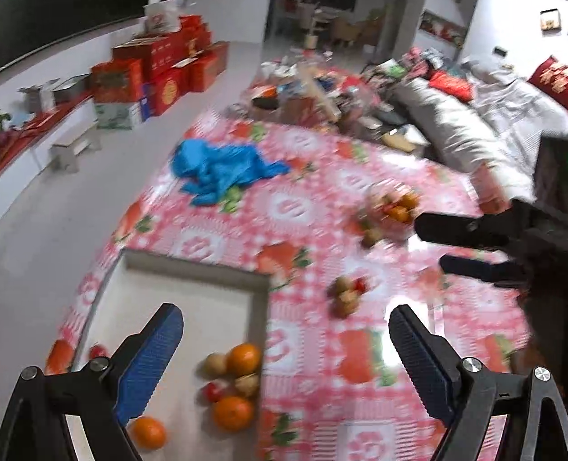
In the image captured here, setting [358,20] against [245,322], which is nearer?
[245,322]

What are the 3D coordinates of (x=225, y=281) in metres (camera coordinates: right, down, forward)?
(-0.076, 0.066, 0.354)

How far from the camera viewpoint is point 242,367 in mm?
262

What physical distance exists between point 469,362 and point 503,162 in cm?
157.0

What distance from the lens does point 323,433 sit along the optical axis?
246 mm

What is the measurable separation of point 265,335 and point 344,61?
419.7 cm

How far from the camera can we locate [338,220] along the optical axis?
0.479 meters

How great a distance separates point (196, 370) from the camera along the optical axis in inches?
10.80

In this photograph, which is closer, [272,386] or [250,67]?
[272,386]

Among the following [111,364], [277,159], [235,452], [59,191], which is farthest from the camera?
[59,191]

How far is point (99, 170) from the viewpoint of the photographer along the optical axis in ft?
4.250

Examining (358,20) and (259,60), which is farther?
(358,20)

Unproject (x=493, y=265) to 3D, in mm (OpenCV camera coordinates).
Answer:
(189, 32, 197)

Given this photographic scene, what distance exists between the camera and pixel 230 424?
0.218 meters

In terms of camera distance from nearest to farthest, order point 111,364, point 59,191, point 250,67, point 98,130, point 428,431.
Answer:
point 111,364 < point 428,431 < point 59,191 < point 98,130 < point 250,67

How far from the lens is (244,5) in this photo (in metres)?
3.255

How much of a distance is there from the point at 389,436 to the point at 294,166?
51.1 centimetres

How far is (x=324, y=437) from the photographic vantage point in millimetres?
243

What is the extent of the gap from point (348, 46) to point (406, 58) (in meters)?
2.301

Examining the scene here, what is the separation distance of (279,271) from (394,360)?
0.203 metres

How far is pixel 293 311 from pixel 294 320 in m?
0.012

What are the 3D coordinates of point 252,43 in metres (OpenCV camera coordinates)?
(-0.535, -3.109, 3.849)

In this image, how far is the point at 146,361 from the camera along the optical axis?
0.079 meters
